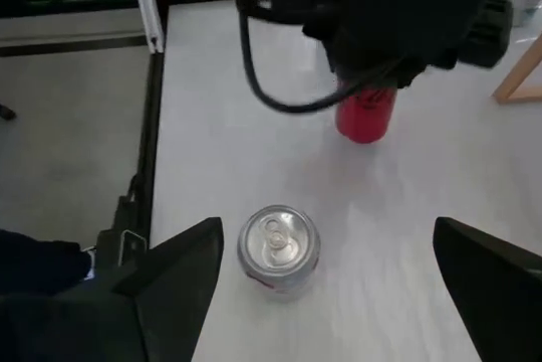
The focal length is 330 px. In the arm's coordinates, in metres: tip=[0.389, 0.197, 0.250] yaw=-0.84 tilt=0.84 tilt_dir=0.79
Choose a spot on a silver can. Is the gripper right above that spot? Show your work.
Silver can: at (279, 242)
Spot straight below the gripper: (327, 313)
Error right in the image ≈ -0.035 m
Error up in the image ≈ 0.038 m
Image right, in the arm's axes = (cos(yaw), sin(yaw)) = (cos(-0.84), sin(-0.84)) = (0.667, -0.745)
Image up, in the arm's axes = (-sin(yaw), cos(yaw)) = (0.745, 0.667)
Move = error right × image right + error up × image up = -0.035 × (0.667, -0.745) + 0.038 × (0.745, 0.667) = (0.005, 0.051) m
Target = tip + move = (0.389, 0.197) + (0.005, 0.051) = (0.394, 0.248) m
Length of the move = √(0.005² + 0.051²) = 0.051 m
Lined up (within 0.02 m)? 0.051 ≥ 0.02, so no
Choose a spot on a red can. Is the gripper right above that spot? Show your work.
Red can: at (364, 112)
Spot straight below the gripper: (327, 313)
Error right in the image ≈ 0.044 m
Error up in the image ≈ 0.187 m
Image right, in the arm's axes = (cos(yaw), sin(yaw)) = (cos(-0.84), sin(-0.84)) = (0.667, -0.745)
Image up, in the arm's axes = (-sin(yaw), cos(yaw)) = (0.745, 0.667)
Move = error right × image right + error up × image up = 0.044 × (0.667, -0.745) + 0.187 × (0.745, 0.667) = (0.169, 0.092) m
Target = tip + move = (0.389, 0.197) + (0.169, 0.092) = (0.558, 0.289) m
Length of the move = √(0.169² + 0.092²) = 0.192 m
Lined up (within 0.02 m)? 0.192 ≥ 0.02, so no
